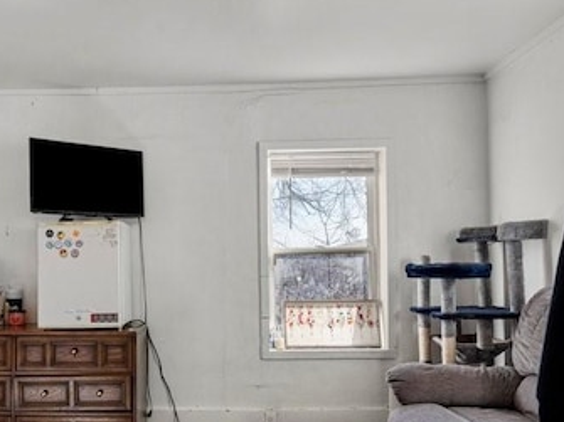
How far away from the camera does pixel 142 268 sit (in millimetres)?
3445

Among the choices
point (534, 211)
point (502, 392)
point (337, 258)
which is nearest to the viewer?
point (502, 392)

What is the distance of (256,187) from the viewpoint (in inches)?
142

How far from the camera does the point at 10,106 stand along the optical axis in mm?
3465

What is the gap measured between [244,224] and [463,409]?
1.74 m

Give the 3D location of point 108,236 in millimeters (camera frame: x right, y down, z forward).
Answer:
(-1041, 150, 2995)

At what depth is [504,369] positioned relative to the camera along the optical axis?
2.71 m

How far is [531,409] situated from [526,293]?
0.95 meters

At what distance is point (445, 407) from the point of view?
100 inches

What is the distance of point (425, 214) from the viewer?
375 centimetres

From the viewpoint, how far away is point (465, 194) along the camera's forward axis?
3.80m

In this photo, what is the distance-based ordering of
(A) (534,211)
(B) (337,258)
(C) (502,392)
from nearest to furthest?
1. (C) (502,392)
2. (A) (534,211)
3. (B) (337,258)

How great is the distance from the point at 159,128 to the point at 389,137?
1.57 meters

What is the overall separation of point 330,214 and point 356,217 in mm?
179

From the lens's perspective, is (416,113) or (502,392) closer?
(502,392)

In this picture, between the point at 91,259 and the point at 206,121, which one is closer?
the point at 91,259

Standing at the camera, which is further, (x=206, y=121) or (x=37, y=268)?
(x=206, y=121)

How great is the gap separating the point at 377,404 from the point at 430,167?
164cm

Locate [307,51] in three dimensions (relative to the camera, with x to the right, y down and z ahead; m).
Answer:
(0.12, -0.91, 3.20)

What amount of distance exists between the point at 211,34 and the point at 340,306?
2.01 metres

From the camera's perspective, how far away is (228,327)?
11.4 ft

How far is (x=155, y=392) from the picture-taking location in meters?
3.35

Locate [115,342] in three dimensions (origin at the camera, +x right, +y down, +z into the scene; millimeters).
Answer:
(-979, 772, 2886)
